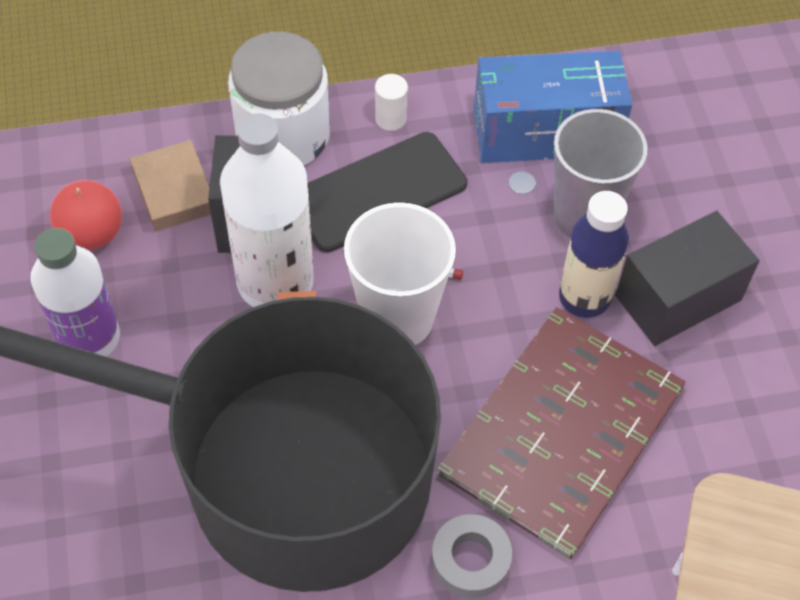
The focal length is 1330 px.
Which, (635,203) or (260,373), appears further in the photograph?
(635,203)

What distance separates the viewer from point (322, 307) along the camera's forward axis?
103.7 centimetres

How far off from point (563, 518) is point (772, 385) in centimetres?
22.6

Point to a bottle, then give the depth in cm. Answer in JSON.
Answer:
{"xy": [73, 294], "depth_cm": 104.1}

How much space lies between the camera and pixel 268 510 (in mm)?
1056

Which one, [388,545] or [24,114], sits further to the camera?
[24,114]

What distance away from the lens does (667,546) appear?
41.36 inches

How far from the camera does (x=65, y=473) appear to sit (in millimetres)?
1074

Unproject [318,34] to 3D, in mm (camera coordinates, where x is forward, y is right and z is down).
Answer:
(2438, -149, -486)

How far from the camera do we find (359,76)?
2387mm

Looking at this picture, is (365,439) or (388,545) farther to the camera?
(365,439)

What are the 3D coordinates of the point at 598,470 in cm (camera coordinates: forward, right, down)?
(107.0, 16.0, 13.7)

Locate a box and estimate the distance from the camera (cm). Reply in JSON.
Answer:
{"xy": [685, 277], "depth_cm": 110.3}

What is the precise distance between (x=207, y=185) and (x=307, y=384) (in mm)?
217

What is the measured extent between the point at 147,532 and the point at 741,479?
458 millimetres

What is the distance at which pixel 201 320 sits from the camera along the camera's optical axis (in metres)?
1.151

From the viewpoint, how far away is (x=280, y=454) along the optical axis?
3.549ft

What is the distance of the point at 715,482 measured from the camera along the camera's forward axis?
910 millimetres

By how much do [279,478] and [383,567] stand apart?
4.39 inches
